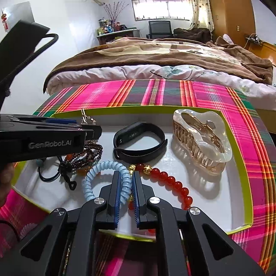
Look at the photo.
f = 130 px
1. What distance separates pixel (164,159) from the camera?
~5.9 in.
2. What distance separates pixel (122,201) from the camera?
~4.2 in.
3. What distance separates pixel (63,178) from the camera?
~5.6 in.
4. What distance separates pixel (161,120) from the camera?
~7.1 in.
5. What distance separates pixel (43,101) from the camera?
~46.6 in.
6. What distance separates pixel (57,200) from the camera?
~4.8 in.
